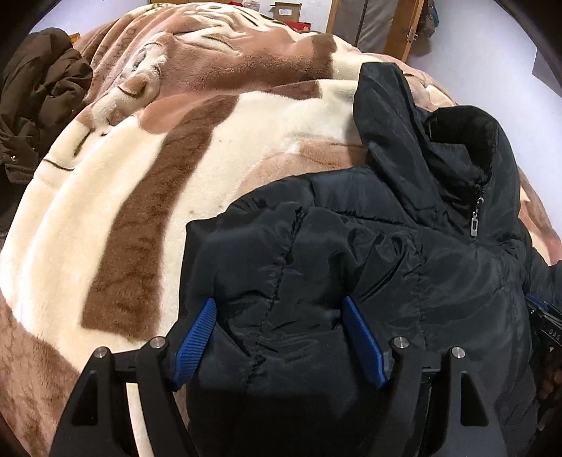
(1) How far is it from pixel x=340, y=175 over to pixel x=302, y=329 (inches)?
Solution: 4.6
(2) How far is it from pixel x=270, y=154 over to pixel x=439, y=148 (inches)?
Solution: 8.3
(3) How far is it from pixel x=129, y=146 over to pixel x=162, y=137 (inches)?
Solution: 1.6
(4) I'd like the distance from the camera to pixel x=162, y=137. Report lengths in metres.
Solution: 0.207
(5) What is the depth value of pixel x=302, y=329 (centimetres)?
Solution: 10.5
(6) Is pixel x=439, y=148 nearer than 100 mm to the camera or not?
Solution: No
